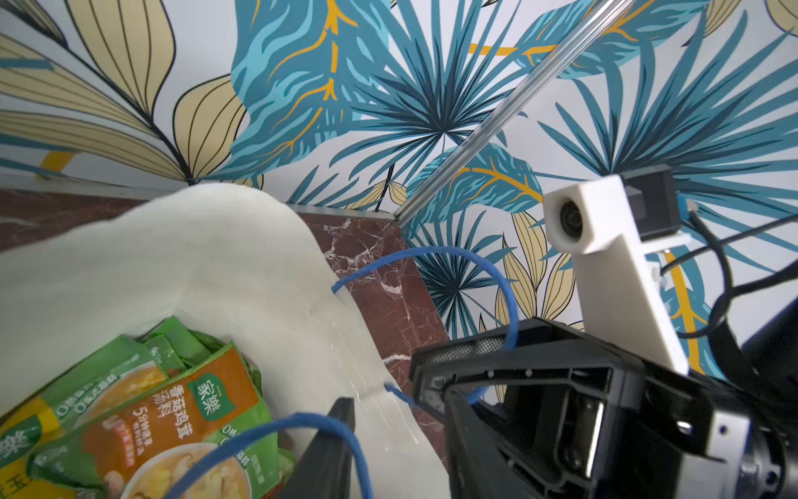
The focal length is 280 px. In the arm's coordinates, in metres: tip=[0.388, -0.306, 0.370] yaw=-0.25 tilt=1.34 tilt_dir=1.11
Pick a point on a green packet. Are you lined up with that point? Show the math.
Green packet: pixel (131, 451)
Where the gripper would land, going straight down: (201, 489)
Gap right in the picture ≈ -0.057 m
Gap up in the picture ≈ 0.020 m
Picture right, in the arm's axes = (cos(yaw), sin(yaw)) = (cos(-0.25), sin(-0.25)) = (0.969, -0.247)
Picture up, in the arm's axes = (-sin(yaw), cos(yaw)) = (0.247, 0.969)
Move = gap right × picture right + gap up × picture up = -0.057 × (0.969, -0.247) + 0.020 × (0.247, 0.969) = (-0.050, 0.033) m
Goal = tip + move = (0.388, -0.306) + (-0.050, 0.033) = (0.338, -0.273) m
Distance to move = √((-0.050)² + 0.033²) = 0.060 m
Lined up (within 0.02 m)? 0.060 ≥ 0.02, so no
